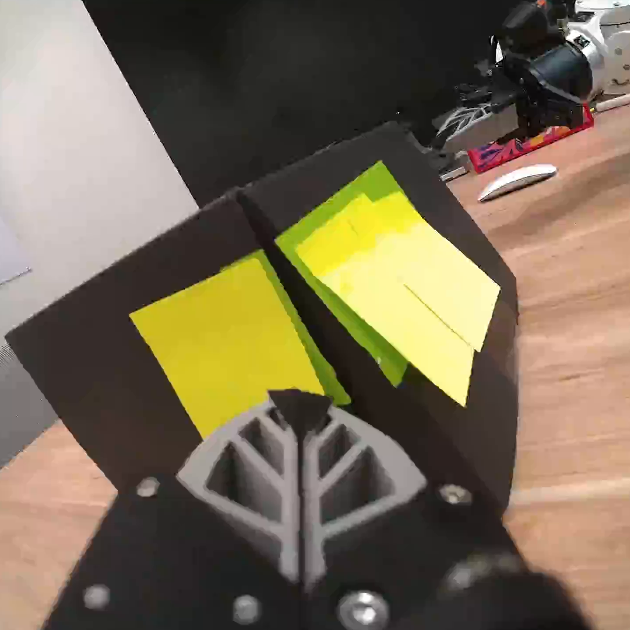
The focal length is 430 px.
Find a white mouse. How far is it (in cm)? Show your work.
Pixel: (517, 182)
Edges: (479, 193), (555, 166)
Size in pixels = √((555 - 479)² + (193 - 166)²) = 81 px
Actual size ≈ 10.5 cm
Distance = focal length · actual size / size in pixels = 430 · 10.5 / 81 = 55.7 cm
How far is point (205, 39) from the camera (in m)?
1.288
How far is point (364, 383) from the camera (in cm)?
15.0
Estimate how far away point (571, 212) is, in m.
0.402
